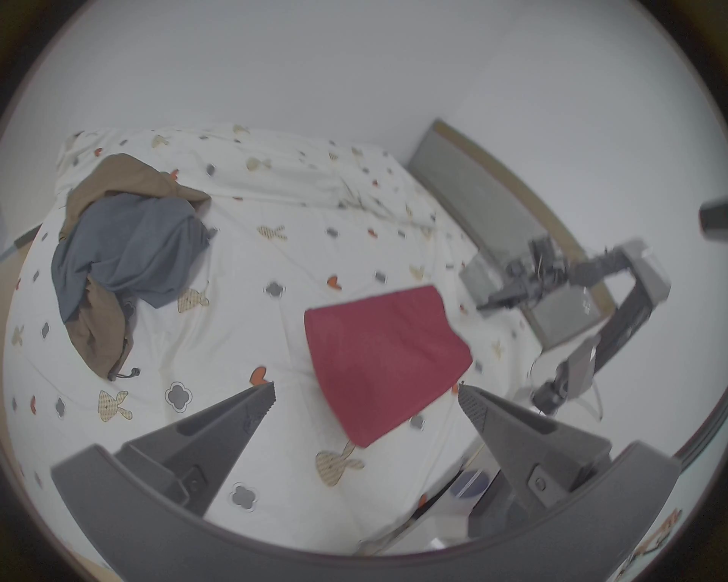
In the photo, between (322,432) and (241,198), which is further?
(241,198)

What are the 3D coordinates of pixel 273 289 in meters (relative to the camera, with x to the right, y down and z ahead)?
(-0.192, -0.006, 0.393)

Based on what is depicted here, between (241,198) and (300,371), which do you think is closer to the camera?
(300,371)

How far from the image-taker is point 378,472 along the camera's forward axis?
274mm

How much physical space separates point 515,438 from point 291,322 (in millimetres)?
381

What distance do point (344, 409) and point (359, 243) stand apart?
0.45 m

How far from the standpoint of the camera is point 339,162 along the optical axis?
2.441ft

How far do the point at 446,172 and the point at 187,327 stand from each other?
141.6cm

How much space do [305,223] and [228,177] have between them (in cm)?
29.6

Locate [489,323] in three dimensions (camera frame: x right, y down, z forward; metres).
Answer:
(0.462, 0.117, 0.648)

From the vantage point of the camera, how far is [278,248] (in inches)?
17.88

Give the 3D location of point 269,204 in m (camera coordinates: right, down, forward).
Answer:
(-0.289, -0.266, 0.529)

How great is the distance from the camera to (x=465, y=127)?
99.8 cm

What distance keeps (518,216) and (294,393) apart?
1161 mm

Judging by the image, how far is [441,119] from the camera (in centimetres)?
102.2

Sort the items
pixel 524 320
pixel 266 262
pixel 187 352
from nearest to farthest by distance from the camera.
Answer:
pixel 187 352 → pixel 266 262 → pixel 524 320

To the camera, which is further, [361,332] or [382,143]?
[382,143]

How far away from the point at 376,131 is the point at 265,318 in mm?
1201

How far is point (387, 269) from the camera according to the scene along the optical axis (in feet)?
1.88

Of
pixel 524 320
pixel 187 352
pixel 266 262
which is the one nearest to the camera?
pixel 187 352

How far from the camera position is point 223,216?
432 millimetres

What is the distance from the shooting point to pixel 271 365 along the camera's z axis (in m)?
0.31

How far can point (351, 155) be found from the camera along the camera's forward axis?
868 mm
